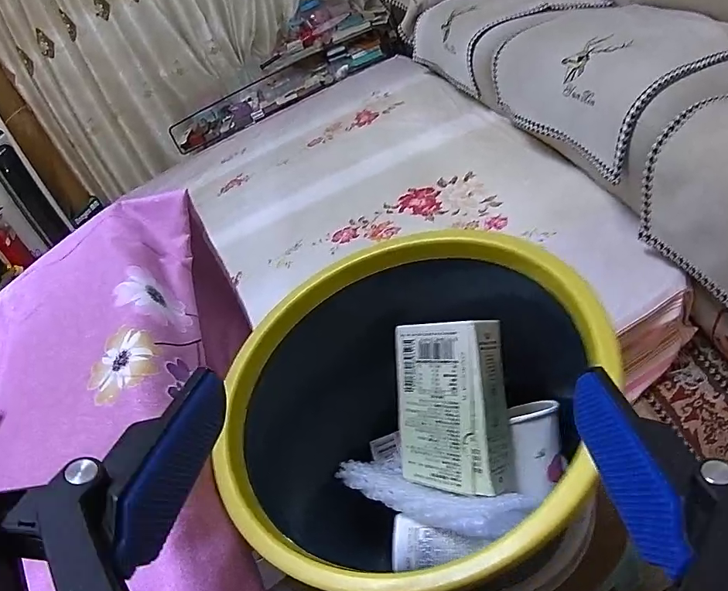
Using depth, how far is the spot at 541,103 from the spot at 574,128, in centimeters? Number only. 14.4
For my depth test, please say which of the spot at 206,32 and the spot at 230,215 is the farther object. spot at 206,32
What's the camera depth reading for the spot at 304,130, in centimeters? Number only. 188.4
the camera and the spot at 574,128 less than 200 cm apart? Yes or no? Yes.
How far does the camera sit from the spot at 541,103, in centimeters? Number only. 96.9
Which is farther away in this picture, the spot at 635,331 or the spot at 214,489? spot at 635,331
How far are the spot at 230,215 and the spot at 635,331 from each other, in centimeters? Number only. 132.1
